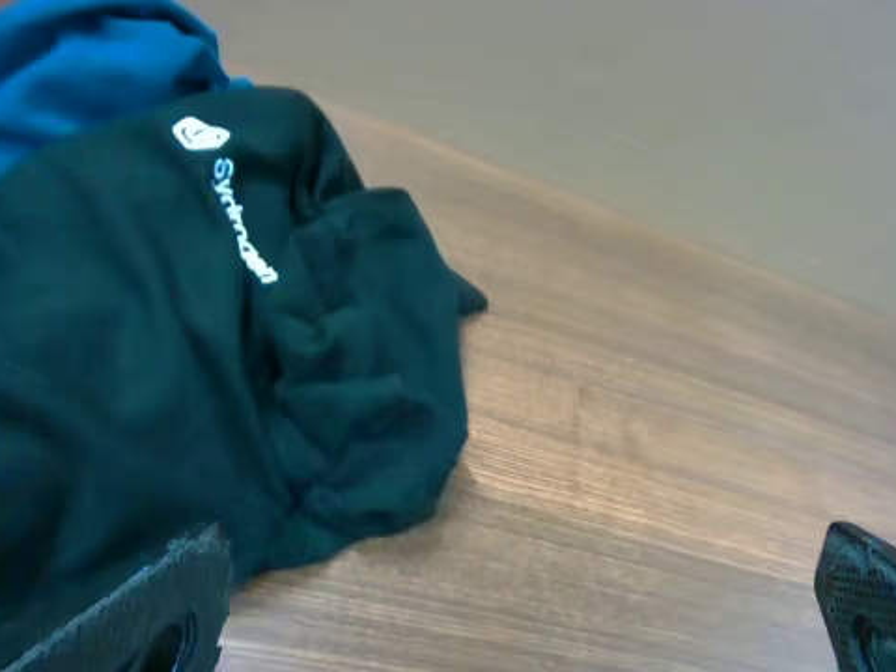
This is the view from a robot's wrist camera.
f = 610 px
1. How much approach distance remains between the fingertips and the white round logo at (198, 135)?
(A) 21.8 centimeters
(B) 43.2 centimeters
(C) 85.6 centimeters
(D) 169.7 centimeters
A
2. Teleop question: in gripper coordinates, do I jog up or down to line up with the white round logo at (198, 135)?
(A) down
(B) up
B
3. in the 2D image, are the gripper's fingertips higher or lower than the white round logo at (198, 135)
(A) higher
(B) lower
B
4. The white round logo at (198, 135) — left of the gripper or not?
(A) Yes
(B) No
A
